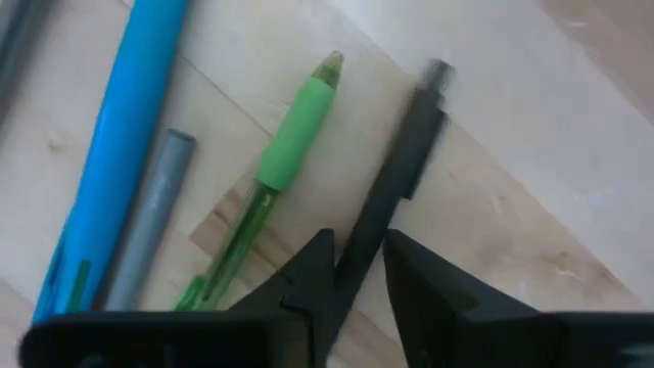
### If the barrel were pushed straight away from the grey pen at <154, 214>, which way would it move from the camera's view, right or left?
right

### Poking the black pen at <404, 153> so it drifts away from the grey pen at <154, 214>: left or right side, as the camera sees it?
left

